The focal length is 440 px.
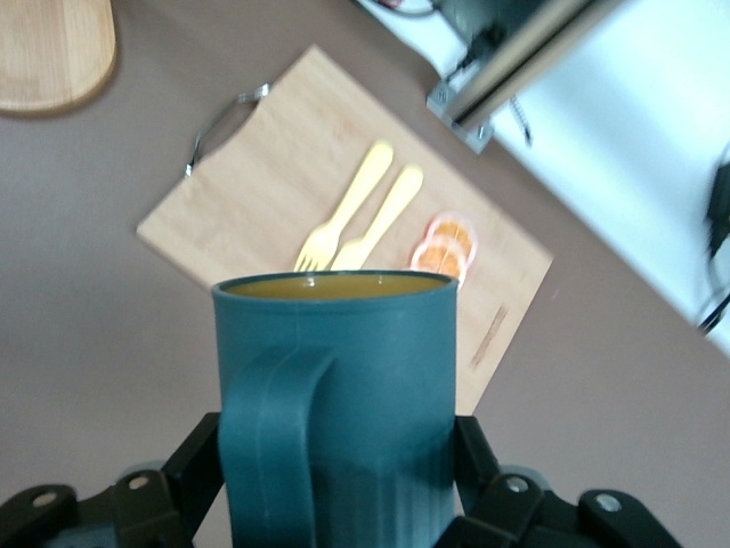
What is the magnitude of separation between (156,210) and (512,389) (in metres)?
0.372

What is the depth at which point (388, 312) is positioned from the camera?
0.109 meters

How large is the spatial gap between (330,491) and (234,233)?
28.7 cm

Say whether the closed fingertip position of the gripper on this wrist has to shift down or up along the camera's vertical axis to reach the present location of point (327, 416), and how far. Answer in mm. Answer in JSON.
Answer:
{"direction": "up", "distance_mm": 28}

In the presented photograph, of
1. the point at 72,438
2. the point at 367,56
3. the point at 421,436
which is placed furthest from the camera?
the point at 367,56

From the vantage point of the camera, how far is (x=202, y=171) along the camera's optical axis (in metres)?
0.363

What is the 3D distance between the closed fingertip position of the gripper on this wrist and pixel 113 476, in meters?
0.250

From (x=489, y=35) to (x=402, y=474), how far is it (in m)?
0.507

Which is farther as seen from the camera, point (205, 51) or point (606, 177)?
point (606, 177)

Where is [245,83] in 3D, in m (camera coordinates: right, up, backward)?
(-0.113, 0.180, -0.406)

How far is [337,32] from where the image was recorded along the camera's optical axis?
449 mm

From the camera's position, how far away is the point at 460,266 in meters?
0.426

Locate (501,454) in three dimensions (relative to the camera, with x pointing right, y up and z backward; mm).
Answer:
(132, -174, -437)

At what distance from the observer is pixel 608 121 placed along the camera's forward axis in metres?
0.582

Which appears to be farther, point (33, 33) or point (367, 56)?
point (367, 56)

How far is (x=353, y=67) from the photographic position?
44.8cm

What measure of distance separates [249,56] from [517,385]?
0.417 metres

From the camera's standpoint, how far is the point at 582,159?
0.553 m

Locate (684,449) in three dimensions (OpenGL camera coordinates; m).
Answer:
(0.378, -0.204, -0.524)

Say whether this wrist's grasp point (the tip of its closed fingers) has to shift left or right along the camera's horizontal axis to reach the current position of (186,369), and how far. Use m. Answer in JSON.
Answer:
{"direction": "left", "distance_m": 0.135}

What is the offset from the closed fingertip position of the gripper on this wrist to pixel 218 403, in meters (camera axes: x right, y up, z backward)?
(-0.110, -0.038, -0.190)

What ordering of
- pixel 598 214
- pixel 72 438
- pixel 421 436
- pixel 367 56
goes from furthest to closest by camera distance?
1. pixel 598 214
2. pixel 367 56
3. pixel 72 438
4. pixel 421 436

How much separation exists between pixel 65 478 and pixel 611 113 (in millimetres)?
708

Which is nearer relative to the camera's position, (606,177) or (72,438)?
(72,438)

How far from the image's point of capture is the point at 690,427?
534 mm

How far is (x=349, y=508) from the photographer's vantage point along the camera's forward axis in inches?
4.48

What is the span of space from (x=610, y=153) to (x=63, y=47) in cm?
60.3
